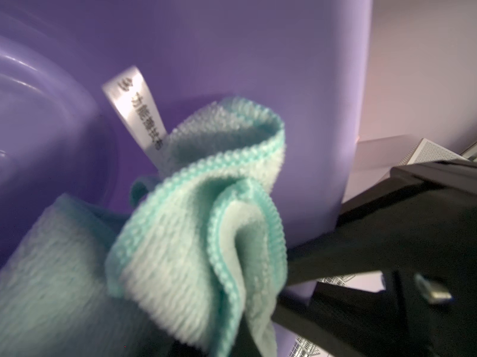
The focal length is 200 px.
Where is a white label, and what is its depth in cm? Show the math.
Pixel: (126, 89)
Opposite edges: (127, 128), (157, 110)
Span in the image = √((157 - 127)² + (128 - 110)²) = 35 px
True span ≈ 1.1 cm
Distance = focal length × true span / span in the image = 200 × 1.1 / 35 = 6.3 cm
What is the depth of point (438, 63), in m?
0.446
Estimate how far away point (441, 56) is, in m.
0.437
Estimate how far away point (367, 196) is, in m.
0.072
